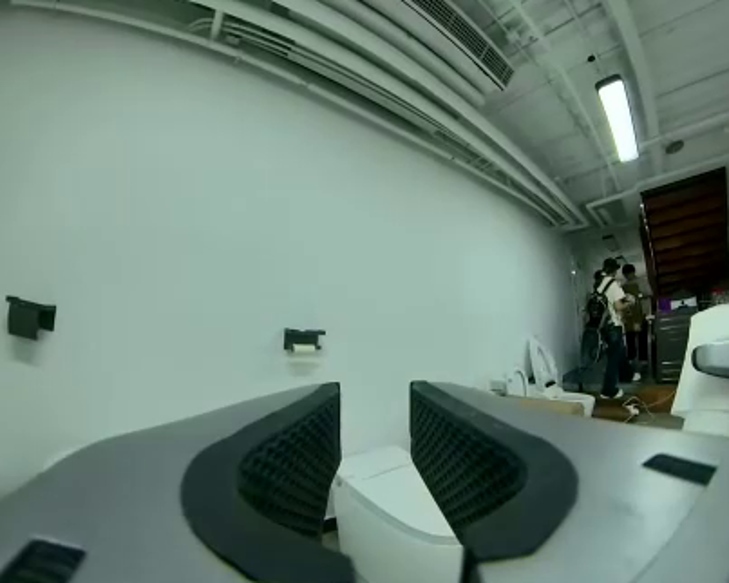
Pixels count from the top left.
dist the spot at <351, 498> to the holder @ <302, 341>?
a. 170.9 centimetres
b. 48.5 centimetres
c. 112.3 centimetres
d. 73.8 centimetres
d
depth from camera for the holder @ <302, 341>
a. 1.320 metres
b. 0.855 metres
a
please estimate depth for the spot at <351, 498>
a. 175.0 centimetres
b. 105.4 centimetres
b
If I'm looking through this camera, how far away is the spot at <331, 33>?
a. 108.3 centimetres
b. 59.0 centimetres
a
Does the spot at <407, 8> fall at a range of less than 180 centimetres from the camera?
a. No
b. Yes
b
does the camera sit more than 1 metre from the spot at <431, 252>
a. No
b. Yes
b
